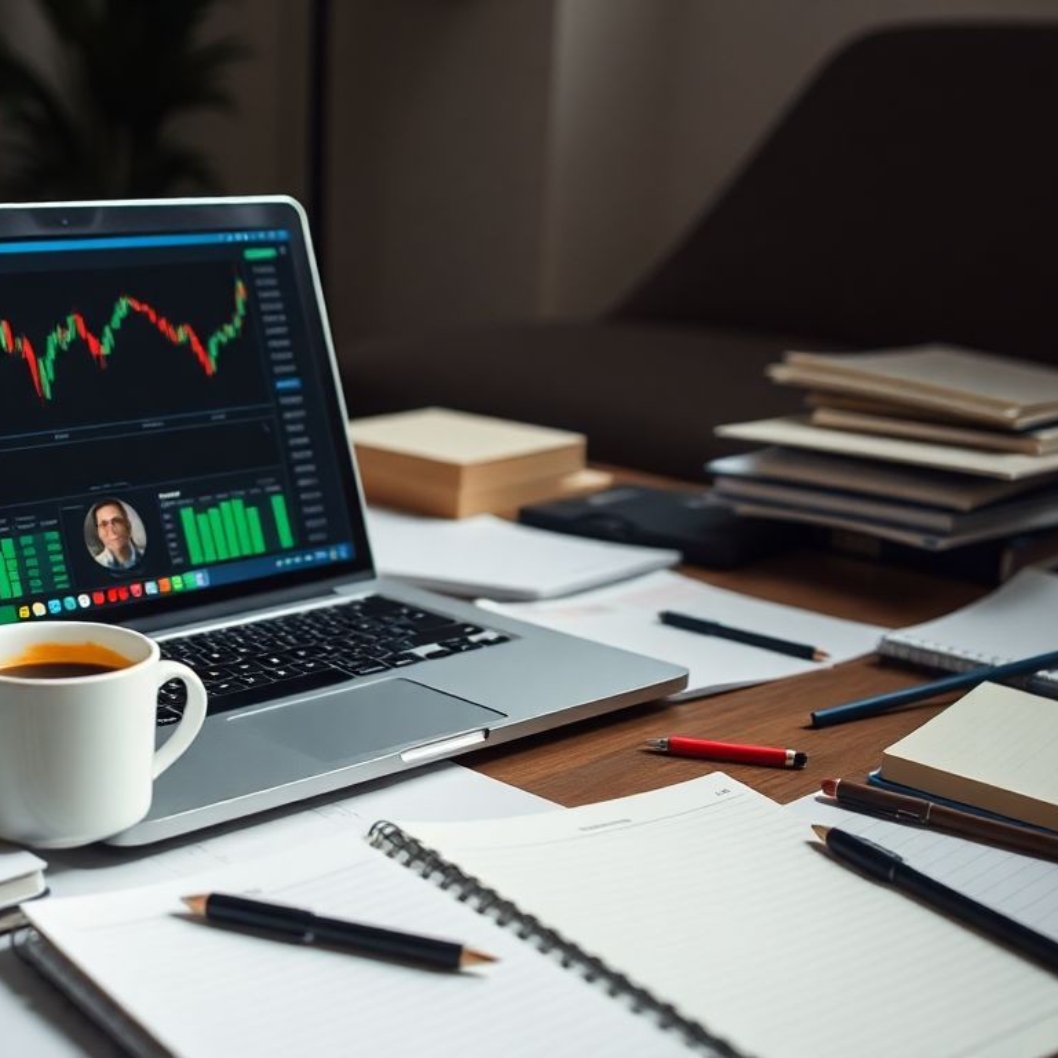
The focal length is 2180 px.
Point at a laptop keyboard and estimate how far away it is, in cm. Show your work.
Location: (310, 650)
Endpoints: (166, 681), (503, 633)
Apparent size = sqrt((503 - 166)^2 + (681 - 633)^2) = 340 px
True size ≈ 15.3 cm
Depth = focal length * true size / apparent size = 2180 * 15.3 / 340 = 98.1 cm
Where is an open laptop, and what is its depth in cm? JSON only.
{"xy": [143, 488], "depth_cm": 100.8}
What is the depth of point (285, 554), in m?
1.054
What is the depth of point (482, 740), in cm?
89.9
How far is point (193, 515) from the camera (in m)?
1.020
